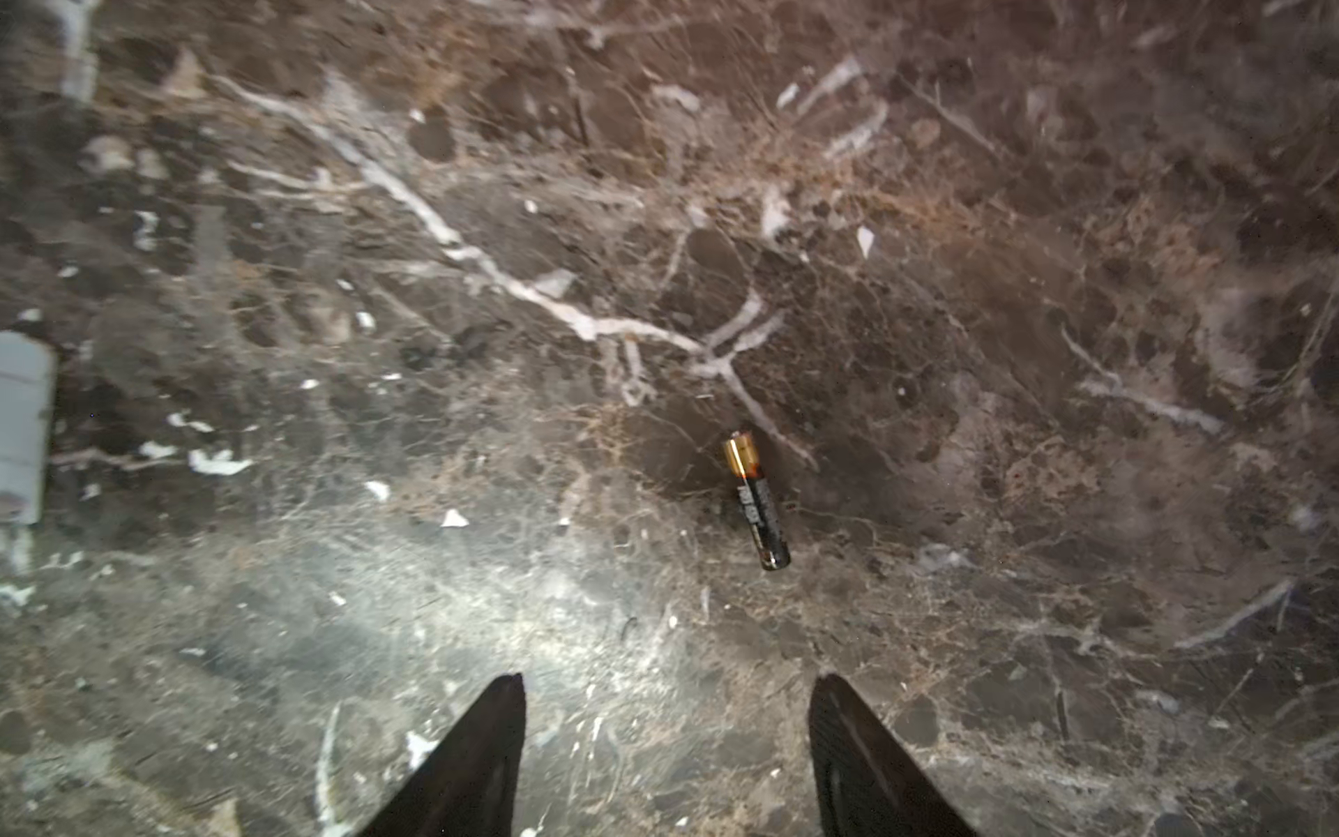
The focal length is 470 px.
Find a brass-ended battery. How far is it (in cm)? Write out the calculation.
Position in the image: (741, 451)
Endpoints: (734, 433), (777, 568)
Size in pixels = √((777 − 734)² + (568 − 433)²) = 142 px
Actual size ≈ 4.6 cm
Depth = focal length × actual size / size in pixels = 470 × 4.6 / 142 = 15.2 cm
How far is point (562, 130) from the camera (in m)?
0.154
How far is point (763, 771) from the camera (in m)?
0.167
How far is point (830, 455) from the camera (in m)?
0.159
